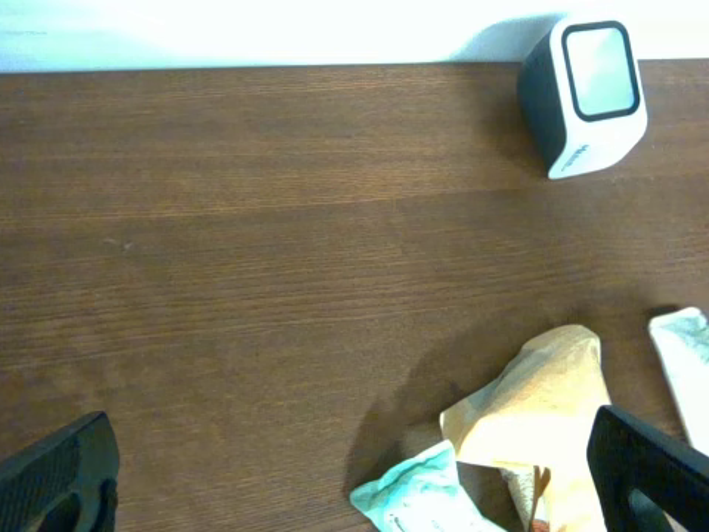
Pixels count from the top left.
How much approach distance remains between the fingertips and the teal packet (millimeters)? Digits only. Answer: 148
What would it take, sideways and vertically, for the arm to point at the teal packet (millimeters)? Answer: 41 right; 210 down
